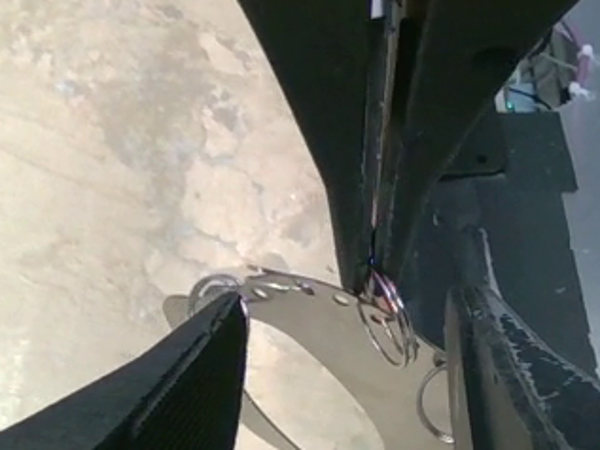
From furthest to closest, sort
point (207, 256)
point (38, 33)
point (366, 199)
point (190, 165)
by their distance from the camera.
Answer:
point (38, 33) > point (190, 165) > point (207, 256) > point (366, 199)

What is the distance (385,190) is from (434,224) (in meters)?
0.338

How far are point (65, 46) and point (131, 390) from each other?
0.530 meters

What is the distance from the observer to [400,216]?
0.153m

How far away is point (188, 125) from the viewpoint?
1.771ft

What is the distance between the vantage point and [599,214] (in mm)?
474

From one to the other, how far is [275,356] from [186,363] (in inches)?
13.46

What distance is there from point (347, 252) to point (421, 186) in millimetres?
26

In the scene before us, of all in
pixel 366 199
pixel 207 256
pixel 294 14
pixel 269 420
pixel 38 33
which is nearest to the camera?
pixel 294 14

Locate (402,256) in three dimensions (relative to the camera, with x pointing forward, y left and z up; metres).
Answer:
(0.164, -0.021, -0.006)

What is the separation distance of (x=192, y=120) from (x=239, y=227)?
93mm

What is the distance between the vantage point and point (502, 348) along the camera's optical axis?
0.110 meters

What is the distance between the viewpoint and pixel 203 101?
21.75 inches

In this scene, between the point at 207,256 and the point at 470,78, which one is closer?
the point at 470,78

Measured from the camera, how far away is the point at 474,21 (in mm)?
107

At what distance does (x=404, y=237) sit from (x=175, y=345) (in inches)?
2.33

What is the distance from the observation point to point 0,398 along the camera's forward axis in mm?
443

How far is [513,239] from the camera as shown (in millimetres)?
469

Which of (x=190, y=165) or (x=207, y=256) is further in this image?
(x=190, y=165)

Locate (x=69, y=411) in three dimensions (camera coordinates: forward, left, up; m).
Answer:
(0.094, 0.025, -0.020)

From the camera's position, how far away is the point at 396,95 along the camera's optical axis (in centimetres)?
13.0

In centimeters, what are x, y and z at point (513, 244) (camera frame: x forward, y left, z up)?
(46.6, -12.6, -1.2)

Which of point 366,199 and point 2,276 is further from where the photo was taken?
point 2,276
